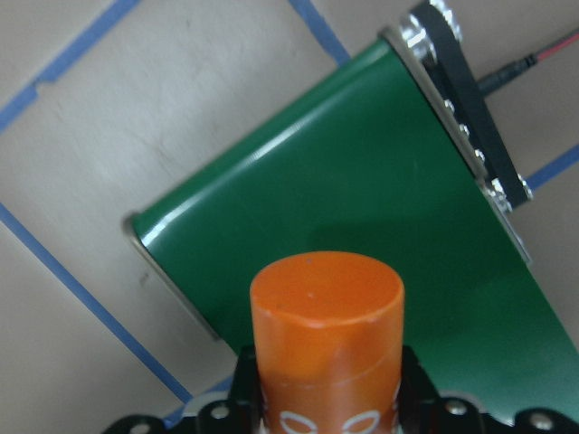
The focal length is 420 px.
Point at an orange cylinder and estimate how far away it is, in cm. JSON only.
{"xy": [328, 307], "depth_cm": 12.0}
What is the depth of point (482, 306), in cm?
21.0
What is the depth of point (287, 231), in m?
0.203
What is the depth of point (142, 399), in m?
0.324
